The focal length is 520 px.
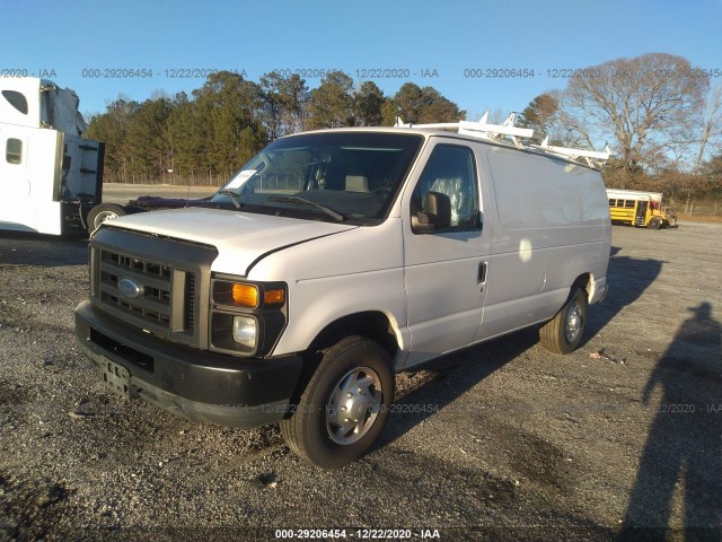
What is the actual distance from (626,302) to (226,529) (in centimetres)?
894

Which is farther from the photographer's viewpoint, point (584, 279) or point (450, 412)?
point (584, 279)

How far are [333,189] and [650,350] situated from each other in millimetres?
5010

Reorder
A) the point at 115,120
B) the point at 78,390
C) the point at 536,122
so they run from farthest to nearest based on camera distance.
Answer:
the point at 115,120, the point at 536,122, the point at 78,390

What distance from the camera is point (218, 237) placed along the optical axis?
287 cm

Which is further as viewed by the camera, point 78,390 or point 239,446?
point 78,390

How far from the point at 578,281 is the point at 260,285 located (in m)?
4.52

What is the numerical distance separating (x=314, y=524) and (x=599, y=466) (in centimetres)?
210

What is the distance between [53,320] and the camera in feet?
19.5

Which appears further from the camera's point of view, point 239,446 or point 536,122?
point 536,122

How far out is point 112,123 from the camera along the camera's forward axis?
6662 cm

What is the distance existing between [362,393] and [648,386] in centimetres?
348

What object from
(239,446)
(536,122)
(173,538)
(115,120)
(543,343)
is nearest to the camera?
(173,538)

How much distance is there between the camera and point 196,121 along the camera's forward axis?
58031mm

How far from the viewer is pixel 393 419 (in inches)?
161

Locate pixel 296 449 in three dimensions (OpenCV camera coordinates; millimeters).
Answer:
(-393, 1083, 3162)

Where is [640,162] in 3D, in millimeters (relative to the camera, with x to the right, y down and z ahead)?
(29356, -11446, 54875)

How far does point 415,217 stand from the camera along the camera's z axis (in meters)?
3.53

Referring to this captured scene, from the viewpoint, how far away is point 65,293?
7.20 meters

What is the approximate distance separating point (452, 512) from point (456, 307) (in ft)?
4.94

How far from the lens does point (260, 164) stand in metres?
4.41

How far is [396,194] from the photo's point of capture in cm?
351

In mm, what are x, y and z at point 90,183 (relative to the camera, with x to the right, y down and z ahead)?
(-6532, -2114, 12617)
